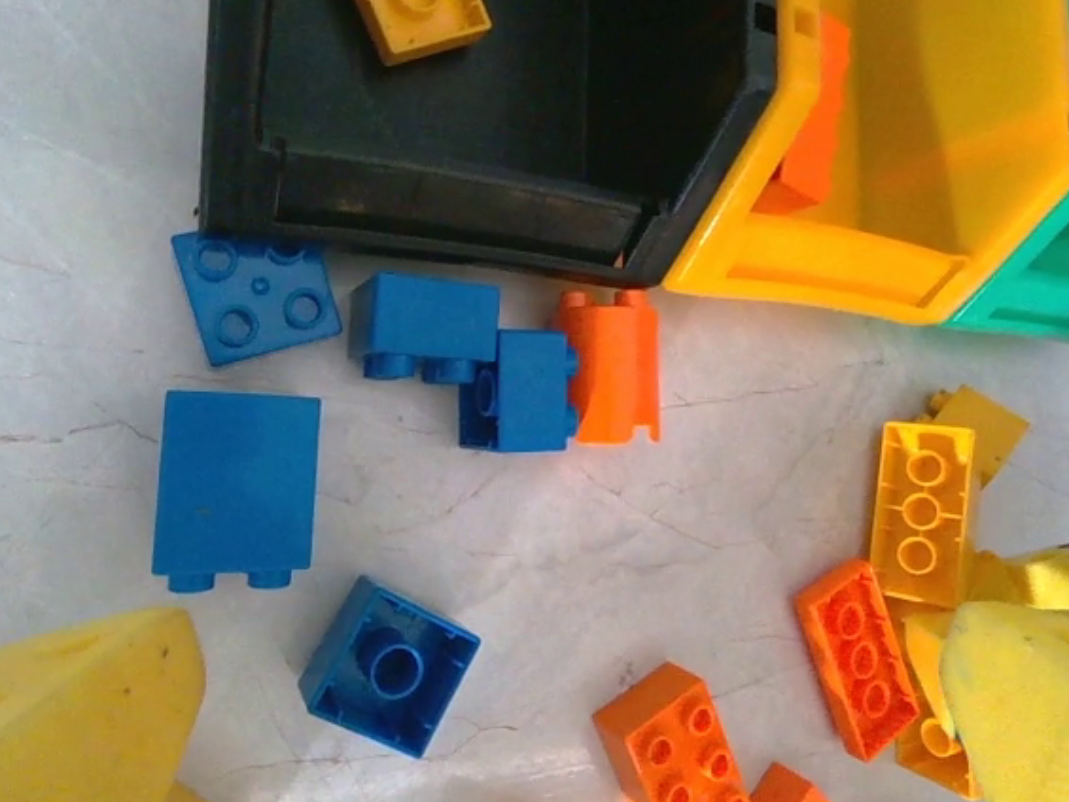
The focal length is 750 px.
1. I'm about to grab the small blue plastic brick at pixel <383, 674>. How wide is it (m)? Round it.
around 0.03 meters
2. From this vantage point, how far off is the larger blue block at pixel <262, 299> (m)? Round it.
around 0.17 meters
3. Roughly how far is the larger blue block at pixel <262, 299> from the orange brick at pixel <661, 731> in the actual scene (m)? Round it.
around 0.16 meters
4. Is the yellow-orange bin at pixel <960, 120> farther from the camera than the orange brick at pixel <661, 731>, or is it the other way around?
the yellow-orange bin
